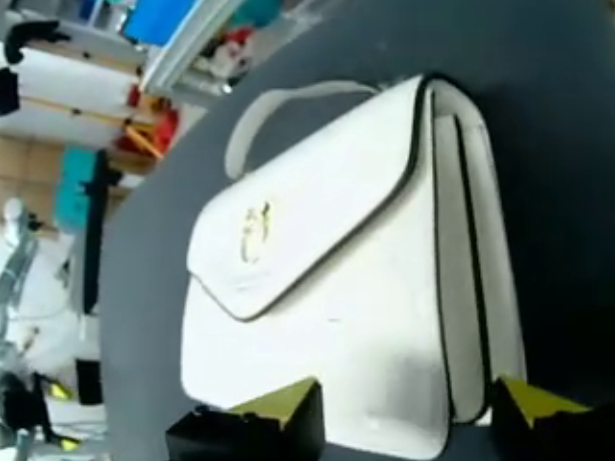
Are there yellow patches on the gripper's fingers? Yes, both black gripper fingers have yellow patches.
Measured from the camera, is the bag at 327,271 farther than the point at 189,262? no
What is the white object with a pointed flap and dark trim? It is a handbag.
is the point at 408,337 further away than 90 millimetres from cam yes
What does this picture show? A white handbag with dark edging rests on a dark surface in front of a gripper, with a cluttered room in the background.
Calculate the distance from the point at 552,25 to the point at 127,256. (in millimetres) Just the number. 748
